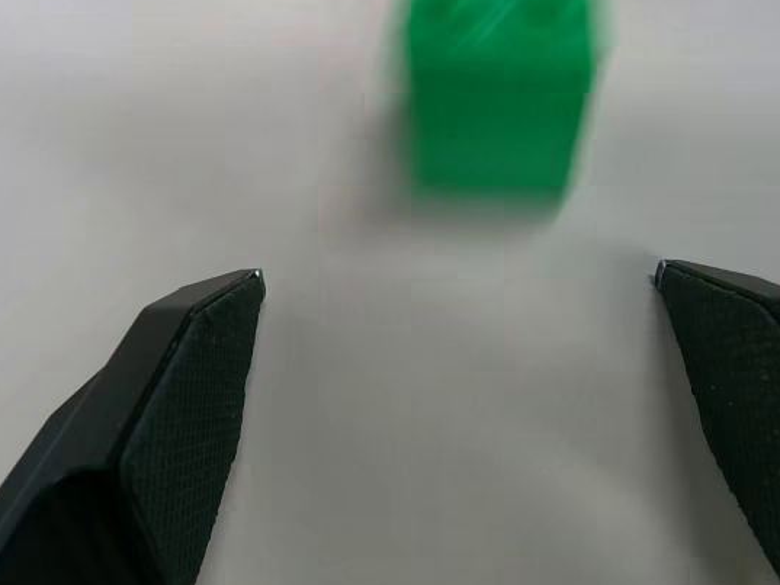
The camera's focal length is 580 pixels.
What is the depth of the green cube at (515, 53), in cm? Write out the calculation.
Physical size ≈ 2.8 cm
Opposite edges: (403, 44), (598, 61)
Apparent size = √((598 - 403)² + (61 - 44)²) = 196 px
Depth = focal length · physical size / apparent size = 580 · 2.8 / 196 = 8.3 cm
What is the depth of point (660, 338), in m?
0.092
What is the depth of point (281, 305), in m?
0.097
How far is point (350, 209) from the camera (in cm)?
10.5
